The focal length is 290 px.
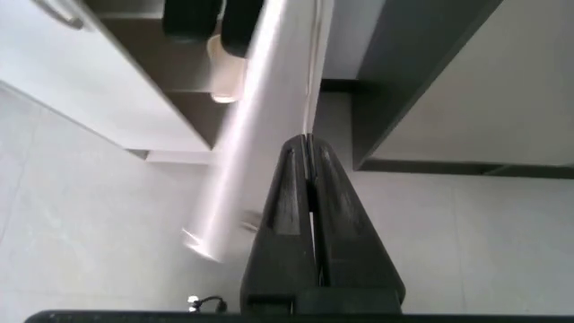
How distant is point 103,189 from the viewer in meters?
1.020

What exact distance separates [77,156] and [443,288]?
131.0 cm

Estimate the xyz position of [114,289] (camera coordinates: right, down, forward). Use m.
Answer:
(-0.560, 0.423, 0.952)

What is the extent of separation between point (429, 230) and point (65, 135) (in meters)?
1.319

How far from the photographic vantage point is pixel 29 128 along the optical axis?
3.611 ft

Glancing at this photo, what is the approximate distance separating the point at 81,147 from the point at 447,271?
1.317 metres

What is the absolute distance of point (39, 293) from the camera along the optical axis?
967 millimetres

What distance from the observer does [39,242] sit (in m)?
1.000

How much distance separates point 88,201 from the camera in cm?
101.4

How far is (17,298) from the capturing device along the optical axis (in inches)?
38.13

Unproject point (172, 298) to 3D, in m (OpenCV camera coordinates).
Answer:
(-0.362, 0.444, 0.937)

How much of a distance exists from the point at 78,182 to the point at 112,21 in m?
0.767

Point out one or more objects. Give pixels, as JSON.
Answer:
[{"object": "blurred white door", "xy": [268, 117]}]

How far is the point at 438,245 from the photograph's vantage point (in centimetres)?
91.0

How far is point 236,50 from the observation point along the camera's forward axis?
17.60 inches
